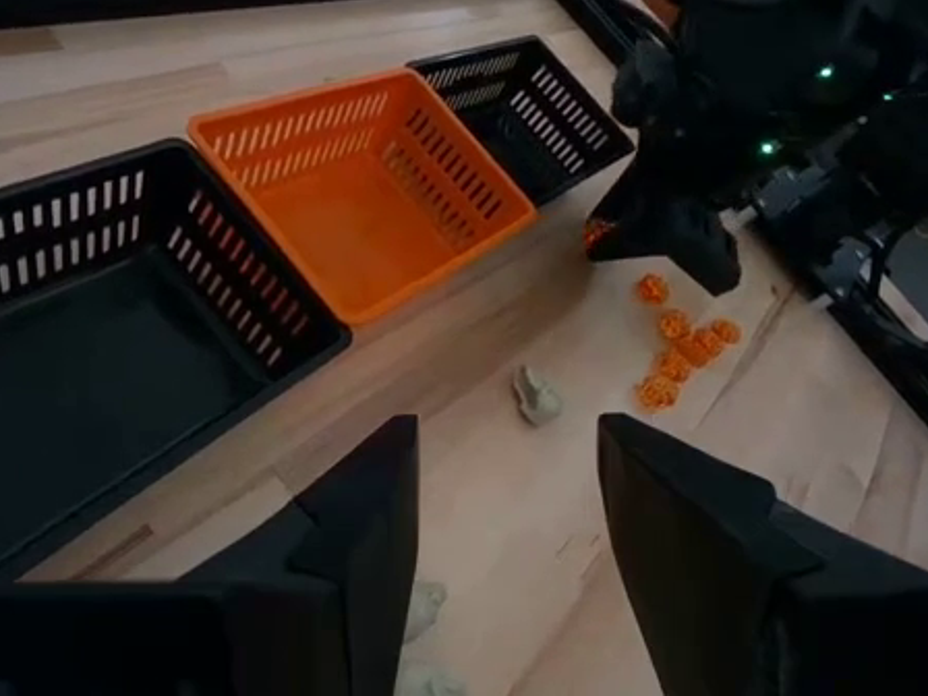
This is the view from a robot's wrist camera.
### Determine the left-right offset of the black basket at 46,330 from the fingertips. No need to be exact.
17 cm to the left.

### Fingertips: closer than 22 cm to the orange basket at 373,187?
No.

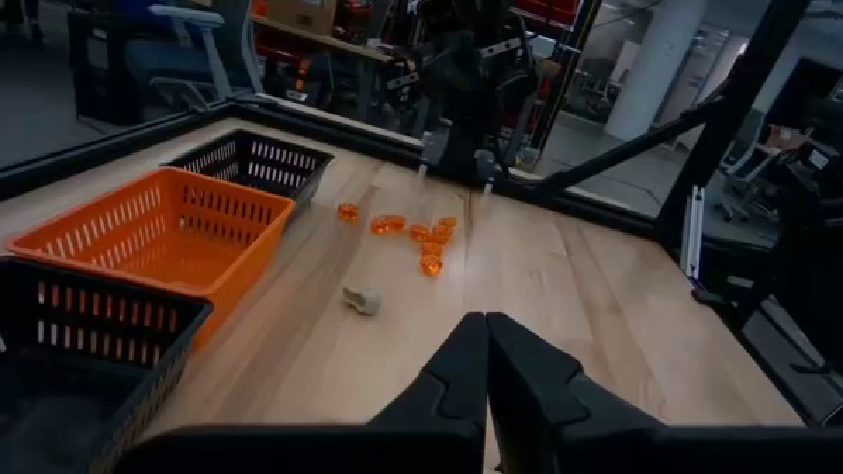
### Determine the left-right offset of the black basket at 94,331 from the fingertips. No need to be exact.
22 cm to the left.

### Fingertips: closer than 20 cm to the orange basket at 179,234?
No.

